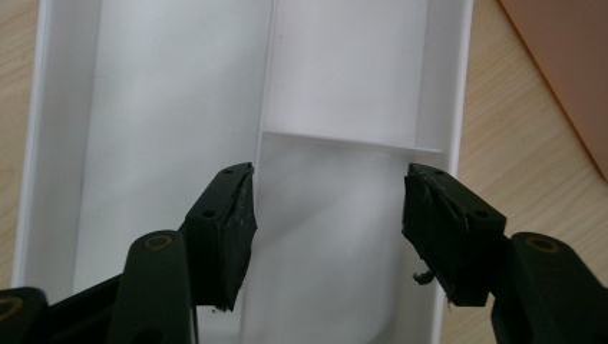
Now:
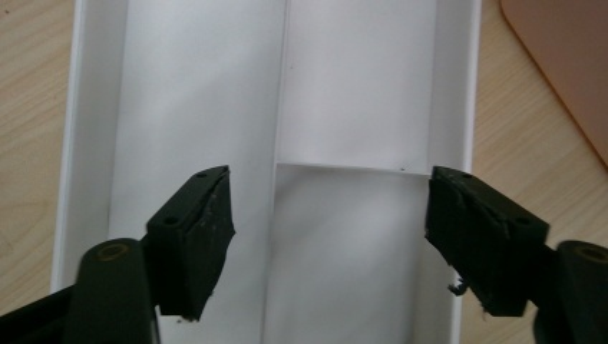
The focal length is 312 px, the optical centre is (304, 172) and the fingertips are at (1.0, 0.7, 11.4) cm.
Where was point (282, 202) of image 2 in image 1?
[265, 176]
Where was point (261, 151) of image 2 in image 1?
[246, 120]
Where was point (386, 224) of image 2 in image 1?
[372, 206]
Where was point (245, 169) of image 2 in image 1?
[230, 143]
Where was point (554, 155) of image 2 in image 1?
[539, 138]
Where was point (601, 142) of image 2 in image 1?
[584, 126]
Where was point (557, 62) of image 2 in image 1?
[546, 44]
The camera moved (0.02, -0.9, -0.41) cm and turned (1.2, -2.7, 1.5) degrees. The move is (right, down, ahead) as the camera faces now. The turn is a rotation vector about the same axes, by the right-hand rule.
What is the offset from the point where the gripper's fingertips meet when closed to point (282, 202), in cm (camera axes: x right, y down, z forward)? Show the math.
In image 1: (265, 176)
Lens distortion: small
Without the rotation = (265, 176) rotated by (-1.2, 2.7, -1.5) degrees = (280, 183)
Disparity in y = 183 − 202 = -19 px
Pixels from centre = 183 − 172 = 11 px
Depth = (focal length × move down − pixels from centre × move ahead) / disparity = (312 × (-0.9) − 11 × (-0.41)) / (-19) = (-280.8 − (-4.51)) / (-19) = -276.29 / (-19) = 14.5 cm
Right of the camera = (x − centre x) × depth / focal length = (282 − 304) × 14.5 / 312 = -1.0 cm
Down from the camera = (y − centre y) × depth / focal length = (202 − 172) × 14.5 / 312 = 1.4 cm
From the fingertips = (right, down, depth) − fingertips = (-1.0, 1.4, 14.5) − (1.0, 0.7, 11.4) = (-2.0, 0.7, 3.1) cm
Would closing now pinch that exact spot? no
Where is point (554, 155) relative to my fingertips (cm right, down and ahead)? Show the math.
In image 1: (539, 138)
Lens distortion: small
Without the rotation = (539, 138) rotated by (-1.2, 2.7, -1.5) degrees = (561, 137)
Disparity in y = 137 − 155 = -18 px
Pixels from centre = 137 − 172 = -35 px
Depth = (focal length × move down − pixels from centre × move ahead) / disparity = (312 × (-0.9) − (-35) × (-0.41)) / (-18) = (-280.8 − 14.35) / (-18) = -295.15 / (-18) = 16.4 cm
Right of the camera ≈ 13.3 cm
Down from the camera ≈ -0.9 cm
From the fingertips = (right, down, depth) − fingertips = (13.3, -0.9, 16.4) − (1.0, 0.7, 11.4) = (12.3, -1.6, 5.0) cm
Would closing now pinch that exact spot? no
